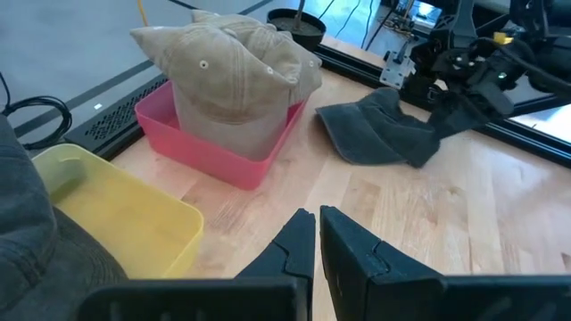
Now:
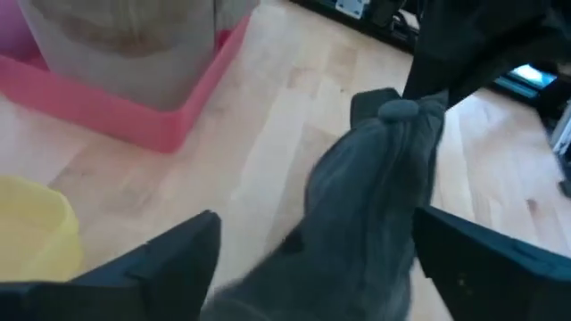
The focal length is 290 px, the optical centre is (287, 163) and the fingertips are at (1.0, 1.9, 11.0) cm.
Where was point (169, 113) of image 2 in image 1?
[258, 162]
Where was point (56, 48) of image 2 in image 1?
[191, 118]
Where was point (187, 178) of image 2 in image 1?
[263, 209]
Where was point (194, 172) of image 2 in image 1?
[268, 205]
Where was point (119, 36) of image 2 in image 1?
[233, 112]
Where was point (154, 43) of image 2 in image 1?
[252, 116]
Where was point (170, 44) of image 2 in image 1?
[261, 116]
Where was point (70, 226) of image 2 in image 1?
[201, 234]
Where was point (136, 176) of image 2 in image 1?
[229, 205]
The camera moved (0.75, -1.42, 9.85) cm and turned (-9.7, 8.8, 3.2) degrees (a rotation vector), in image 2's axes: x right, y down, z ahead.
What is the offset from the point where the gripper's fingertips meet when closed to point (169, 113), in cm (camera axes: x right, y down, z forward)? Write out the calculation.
Match in image 1: (258, 162)
Lens distortion: small
With the camera's turn undone = (258, 162) rotated by (9.7, -8.8, -3.2) degrees = (210, 115)
Disparity in x = 210 - 169 = 41 px
Pixels from centre = 210 - 287 = -77 px
Depth = (focal length · move right - pixels from centre · move ahead) / disparity = (290 · 0.75 - (-77) · 9.85) / 41 = (217.5 - (-758.45)) / 41 = 975.95 / 41 = 23.8 cm
Right of the camera = (x - centre x) · depth / focal length = (169 - 287) · 23.8 / 290 = -9.7 cm
Down from the camera = (y - centre y) · depth / focal length = (113 - 163) · 23.8 / 290 = -4.1 cm
From the fingertips = (right, down, depth) - fingertips = (-9.7, -4.1, 23.8) - (1.0, 1.9, 11.0) = (-10.7, -6.0, 12.8) cm
Between the fingers? no
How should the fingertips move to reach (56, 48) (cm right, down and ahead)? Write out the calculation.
Match in image 1: (191, 118)
Lens distortion: small
With the camera's turn undone = (191, 118) rotated by (9.7, -8.8, -3.2) degrees = (129, 68)
Disparity in x = 129 - 56 = 73 px
Pixels from centre = 129 - 287 = -158 px
Depth = (focal length · move right - pixels from centre · move ahead) / disparity = (290 · 0.75 - (-158) · 9.85) / 73 = (217.5 - (-1556.3)) / 73 = 1773.8 / 73 = 24.3 cm
Right of the camera ≈ -19.6 cm
Down from the camera ≈ -9.8 cm
From the fingertips = (right, down, depth) - fingertips = (-19.6, -9.8, 24.3) - (1.0, 1.9, 11.0) = (-20.6, -11.7, 13.3) cm
Between the fingers? no
